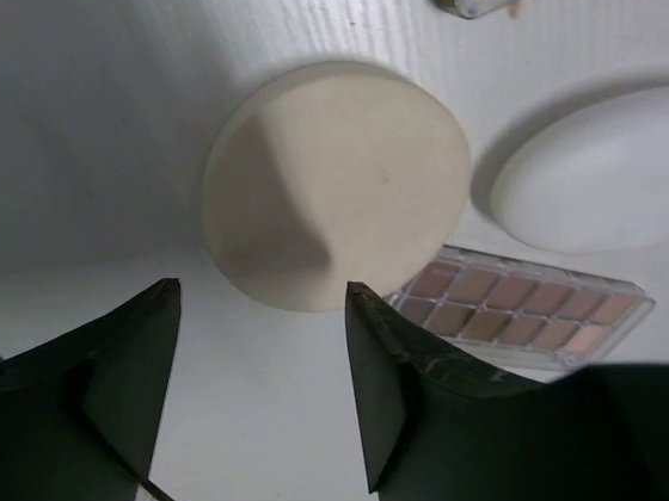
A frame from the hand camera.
[INFO] lateral move to align with the palette located at column 516, row 313: right by 0.11m
